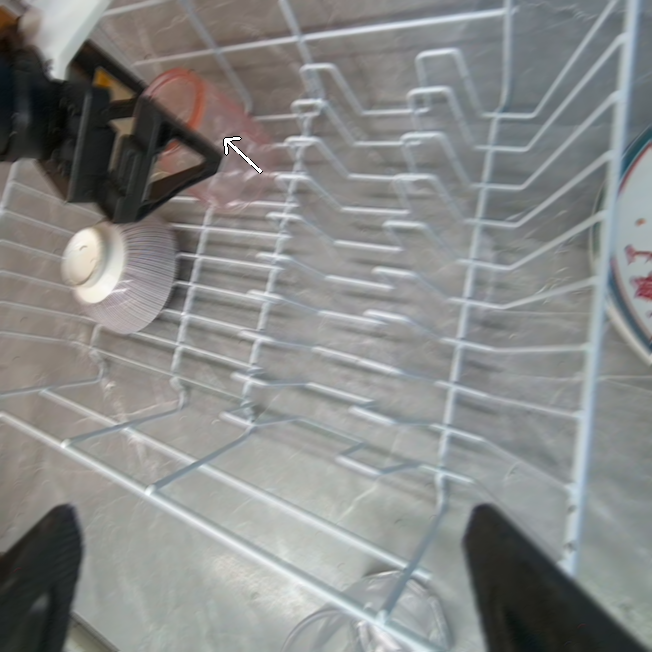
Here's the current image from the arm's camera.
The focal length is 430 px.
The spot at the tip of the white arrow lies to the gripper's left.
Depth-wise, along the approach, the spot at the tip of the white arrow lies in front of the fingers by 266 millimeters.
